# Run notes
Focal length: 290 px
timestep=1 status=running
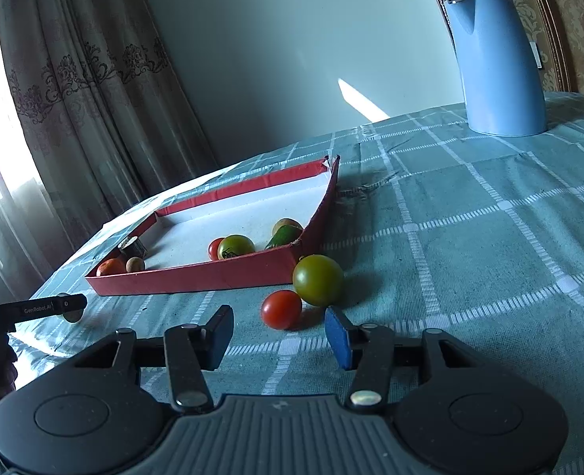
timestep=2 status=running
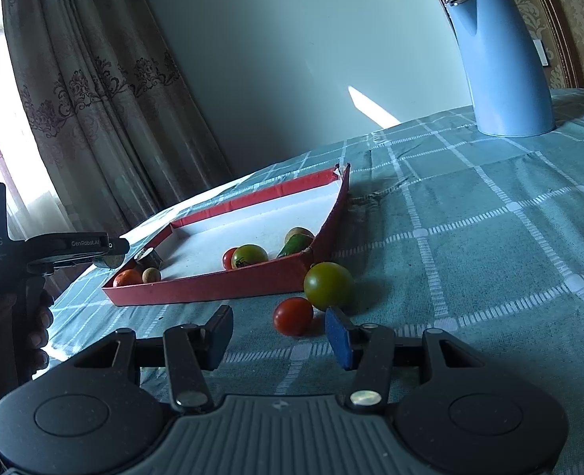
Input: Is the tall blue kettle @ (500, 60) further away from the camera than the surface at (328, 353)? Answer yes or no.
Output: yes
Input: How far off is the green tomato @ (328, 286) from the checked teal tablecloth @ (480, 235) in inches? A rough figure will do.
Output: 5 inches
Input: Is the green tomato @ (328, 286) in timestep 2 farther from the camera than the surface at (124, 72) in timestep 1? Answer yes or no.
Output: no
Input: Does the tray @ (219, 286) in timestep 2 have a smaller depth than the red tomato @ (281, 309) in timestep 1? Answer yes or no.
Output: no
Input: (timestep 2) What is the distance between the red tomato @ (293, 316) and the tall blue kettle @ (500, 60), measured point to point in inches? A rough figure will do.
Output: 17 inches
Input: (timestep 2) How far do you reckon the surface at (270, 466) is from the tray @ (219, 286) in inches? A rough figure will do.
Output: 9 inches
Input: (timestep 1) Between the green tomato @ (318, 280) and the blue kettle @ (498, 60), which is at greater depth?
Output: the blue kettle
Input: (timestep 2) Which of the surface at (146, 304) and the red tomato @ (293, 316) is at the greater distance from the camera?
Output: the surface at (146, 304)
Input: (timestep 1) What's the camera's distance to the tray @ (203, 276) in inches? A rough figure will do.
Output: 10 inches
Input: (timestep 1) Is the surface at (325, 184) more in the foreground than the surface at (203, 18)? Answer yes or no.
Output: yes
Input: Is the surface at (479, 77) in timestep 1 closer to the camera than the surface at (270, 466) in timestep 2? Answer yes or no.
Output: no
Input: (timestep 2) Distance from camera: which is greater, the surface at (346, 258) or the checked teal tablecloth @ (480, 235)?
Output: the surface at (346, 258)
